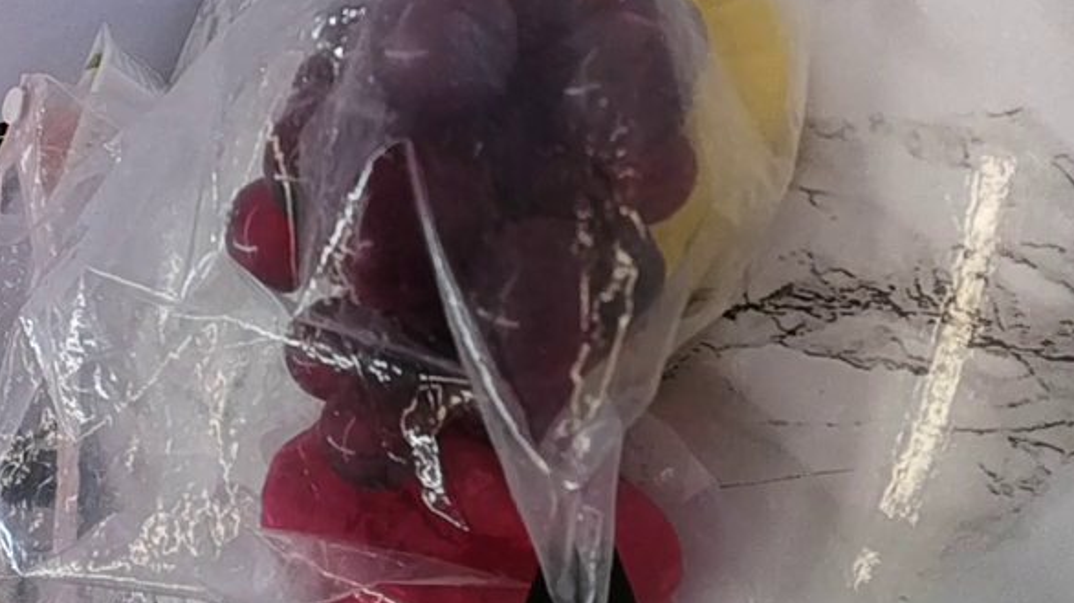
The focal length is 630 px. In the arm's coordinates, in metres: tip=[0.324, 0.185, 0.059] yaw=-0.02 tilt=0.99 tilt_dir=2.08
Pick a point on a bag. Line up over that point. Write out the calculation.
Bag: pixel (361, 312)
Going straight down, the gripper lands at: (707, 539)
Offset right in the picture ≈ -0.015 m
Offset up in the picture ≈ 0.041 m
Picture right, in the arm's axes = (cos(yaw), sin(yaw)) = (cos(-0.02), sin(-0.02)) = (1.000, -0.020)
Picture up, in the arm's axes = (-sin(yaw), cos(yaw)) = (0.020, 1.000)
Move = offset right × picture right + offset up × picture up = -0.015 × (1.000, -0.020) + 0.041 × (0.020, 1.000) = (-0.014, 0.041) m
New position = tip + move = (0.324, 0.185) + (-0.014, 0.041) = (0.310, 0.226) m
Distance to move = √((-0.014)² + 0.041²) = 0.043 m
Lined up to begin with (within 0.02 m)? 0.043 ≥ 0.02, so no
